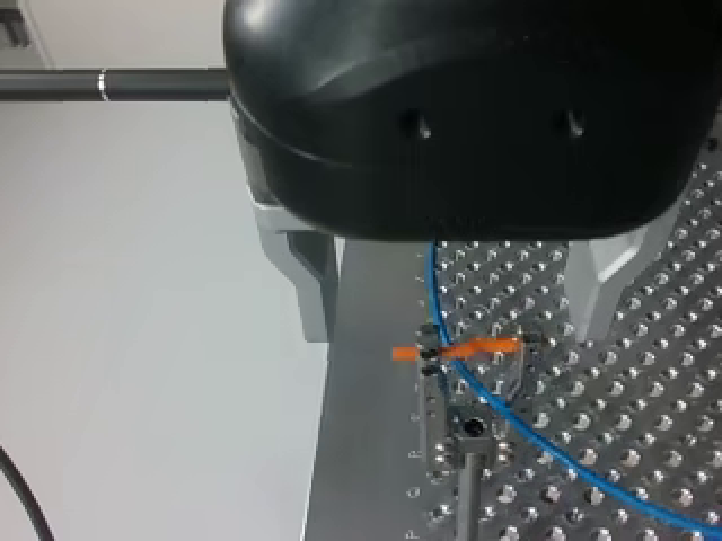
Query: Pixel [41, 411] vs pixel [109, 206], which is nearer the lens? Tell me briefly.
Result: Closer: pixel [41, 411]
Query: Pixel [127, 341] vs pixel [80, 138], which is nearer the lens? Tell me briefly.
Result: Closer: pixel [127, 341]
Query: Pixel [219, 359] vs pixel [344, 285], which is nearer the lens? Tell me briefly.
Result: Closer: pixel [344, 285]
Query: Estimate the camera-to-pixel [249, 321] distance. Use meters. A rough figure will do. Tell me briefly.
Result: Pixel [249, 321] sits about 1.2 meters away.
